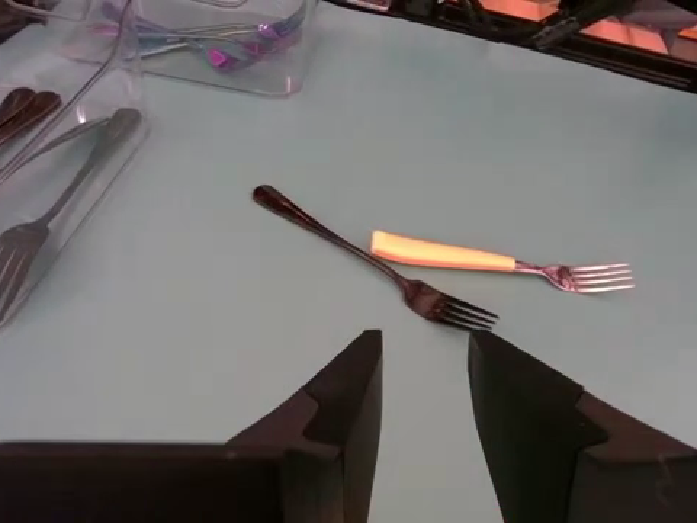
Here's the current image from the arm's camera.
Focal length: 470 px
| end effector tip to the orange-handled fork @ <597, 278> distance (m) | 0.308 |
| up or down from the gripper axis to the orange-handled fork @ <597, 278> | down |
